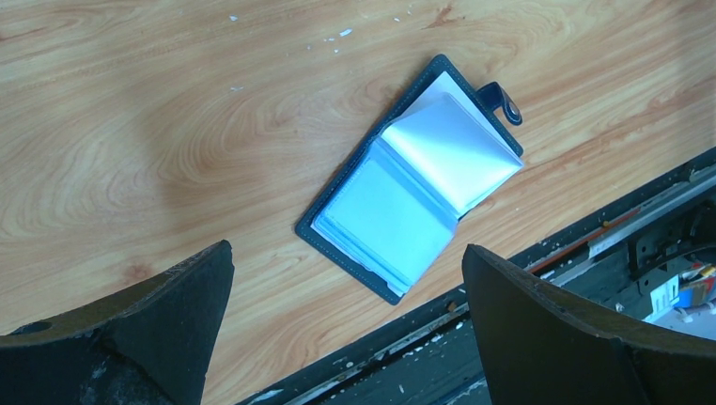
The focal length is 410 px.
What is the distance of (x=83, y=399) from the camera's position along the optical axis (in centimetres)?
6.4

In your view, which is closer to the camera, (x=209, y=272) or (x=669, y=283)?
(x=209, y=272)

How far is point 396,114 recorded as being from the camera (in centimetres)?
27.7

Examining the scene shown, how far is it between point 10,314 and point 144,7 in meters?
0.184

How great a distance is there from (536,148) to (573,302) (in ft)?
0.898

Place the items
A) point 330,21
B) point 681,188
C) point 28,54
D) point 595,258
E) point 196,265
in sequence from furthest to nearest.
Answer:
point 681,188 → point 595,258 → point 330,21 → point 28,54 → point 196,265

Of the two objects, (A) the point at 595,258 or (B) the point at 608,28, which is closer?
(B) the point at 608,28

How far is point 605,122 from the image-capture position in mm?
366

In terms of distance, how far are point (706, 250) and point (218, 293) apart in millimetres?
490

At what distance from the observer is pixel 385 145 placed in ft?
0.904

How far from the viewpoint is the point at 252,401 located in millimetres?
295

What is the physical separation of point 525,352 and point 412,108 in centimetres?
20.0

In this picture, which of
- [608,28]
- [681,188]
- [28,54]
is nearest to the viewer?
[28,54]

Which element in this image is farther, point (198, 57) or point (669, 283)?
point (669, 283)

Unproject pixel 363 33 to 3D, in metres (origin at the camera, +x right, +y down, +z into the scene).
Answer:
(0.003, -0.111, 0.266)

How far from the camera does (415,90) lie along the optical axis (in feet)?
0.907

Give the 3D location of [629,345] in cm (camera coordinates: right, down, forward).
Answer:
(4.3, 2.3, 6.5)

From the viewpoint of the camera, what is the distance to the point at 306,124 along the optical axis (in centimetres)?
26.2

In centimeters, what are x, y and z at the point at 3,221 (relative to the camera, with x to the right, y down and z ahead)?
(-18.9, 1.0, 21.0)

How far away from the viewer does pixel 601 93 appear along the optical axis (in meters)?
0.357

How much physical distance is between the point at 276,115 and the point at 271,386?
0.637 feet

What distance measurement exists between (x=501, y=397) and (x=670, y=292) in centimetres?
45.3

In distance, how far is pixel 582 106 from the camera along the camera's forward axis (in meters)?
0.351
